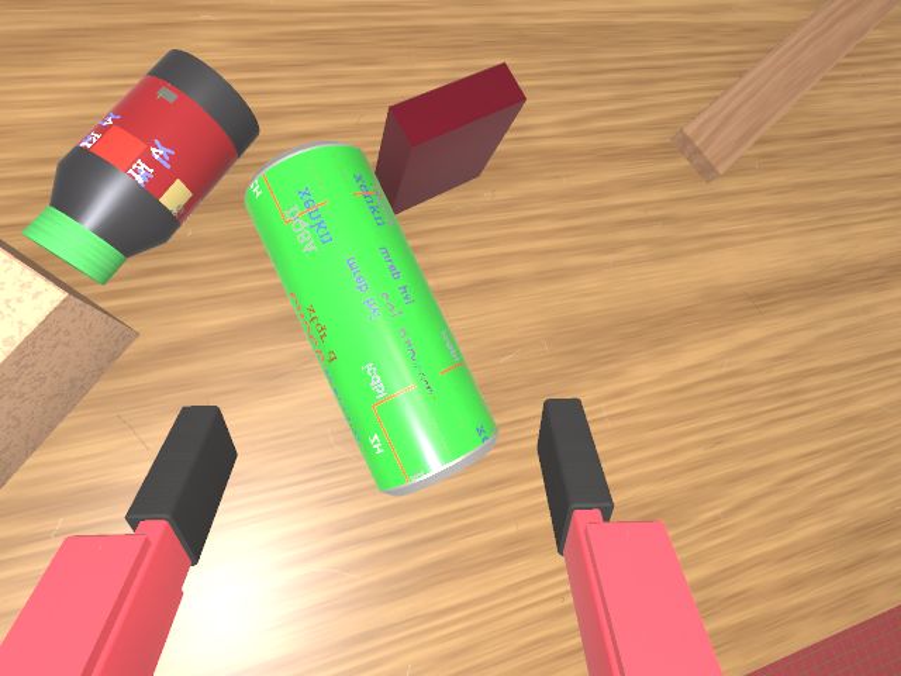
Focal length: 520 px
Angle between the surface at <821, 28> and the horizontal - 0°
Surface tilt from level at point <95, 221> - 35°
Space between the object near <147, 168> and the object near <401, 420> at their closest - 1.5 cm
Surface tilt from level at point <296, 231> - 36°
